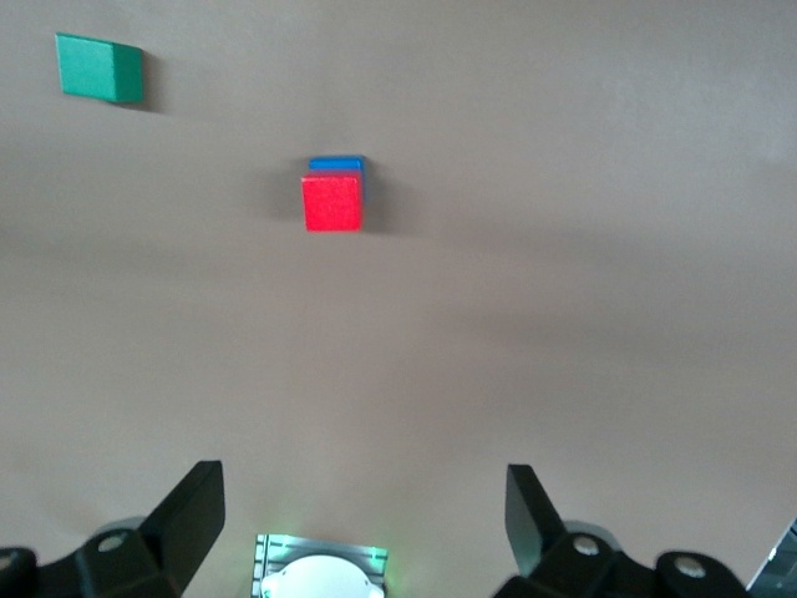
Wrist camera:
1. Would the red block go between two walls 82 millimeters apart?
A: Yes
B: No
A
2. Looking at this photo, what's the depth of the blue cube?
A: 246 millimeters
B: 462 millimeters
B
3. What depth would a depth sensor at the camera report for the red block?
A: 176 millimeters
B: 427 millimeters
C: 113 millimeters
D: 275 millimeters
B
